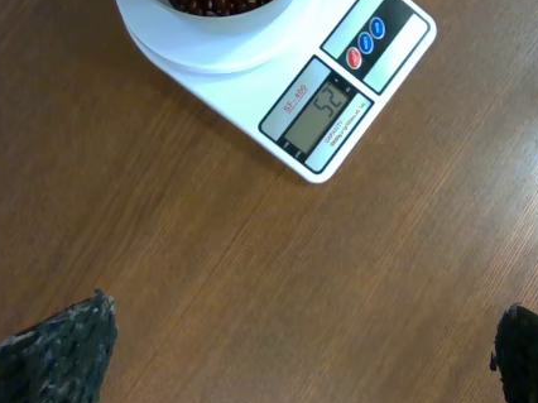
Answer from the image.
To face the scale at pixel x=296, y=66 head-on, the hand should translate 1.2 cm to the left and 1.7 cm up.
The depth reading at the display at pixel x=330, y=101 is 29.4 cm.
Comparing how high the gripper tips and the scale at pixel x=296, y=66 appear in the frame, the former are lower.
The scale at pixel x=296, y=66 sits 29.2 cm from the camera.
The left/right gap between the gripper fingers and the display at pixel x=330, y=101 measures 1.2 cm to the right.
